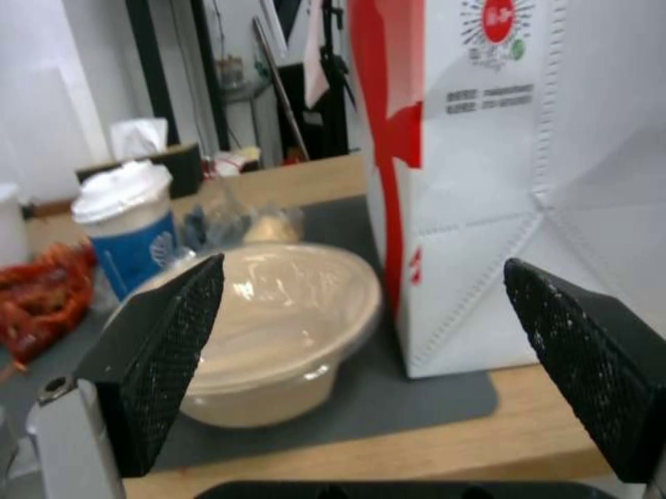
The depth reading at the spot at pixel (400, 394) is 26.5 centimeters.
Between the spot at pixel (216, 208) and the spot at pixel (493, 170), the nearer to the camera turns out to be the spot at pixel (493, 170).
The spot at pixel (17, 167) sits 79.8 centimeters from the camera.
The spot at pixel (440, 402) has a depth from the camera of 25.3 centimeters.
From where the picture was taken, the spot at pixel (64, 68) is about 74.3 centimeters away.
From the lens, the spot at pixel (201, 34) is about 130.1 centimeters away.
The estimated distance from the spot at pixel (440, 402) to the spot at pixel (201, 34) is 140.2 centimeters.
